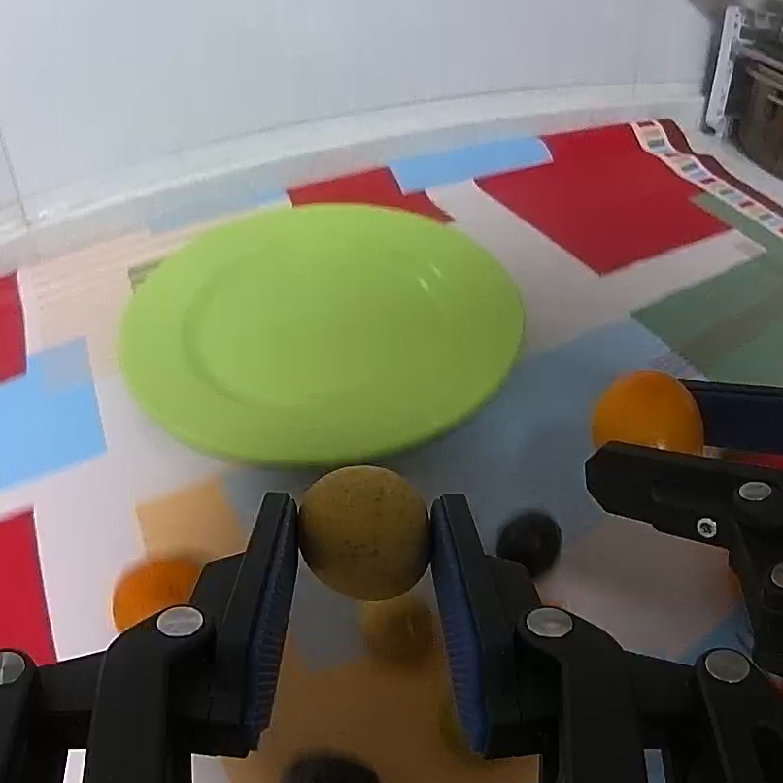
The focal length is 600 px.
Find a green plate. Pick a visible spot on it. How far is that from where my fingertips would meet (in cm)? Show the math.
Where the fingertips would meet: pixel (362, 514), depth: about 13.1 cm
Green plate: pixel (319, 333), depth: about 32.2 cm
Forward = object depth - fingertip depth = 32.2 - 13.1 = 19.1 cm
Right of the fingertips: about -2.4 cm
Down from the fingertips: about -4.9 cm
Total distance = sqrt(forward^2 + right^2 + down^2) = sqrt(19.1^2 + (-2.4)^2 + (-4.9)^2) = 19.9 cm
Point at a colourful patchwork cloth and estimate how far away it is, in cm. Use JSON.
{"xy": [32, 482], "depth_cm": 25.2}
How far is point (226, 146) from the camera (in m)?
0.404
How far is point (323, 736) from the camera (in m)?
0.172
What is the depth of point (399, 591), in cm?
11.4
